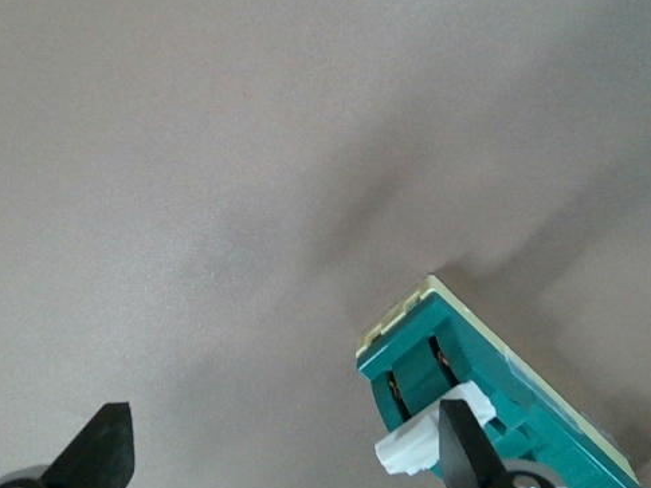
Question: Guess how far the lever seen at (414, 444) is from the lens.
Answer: 16.7 cm

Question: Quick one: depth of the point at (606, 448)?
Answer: 21.6 cm

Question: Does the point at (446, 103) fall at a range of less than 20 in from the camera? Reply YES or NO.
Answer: YES

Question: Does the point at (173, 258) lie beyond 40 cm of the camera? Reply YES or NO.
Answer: NO

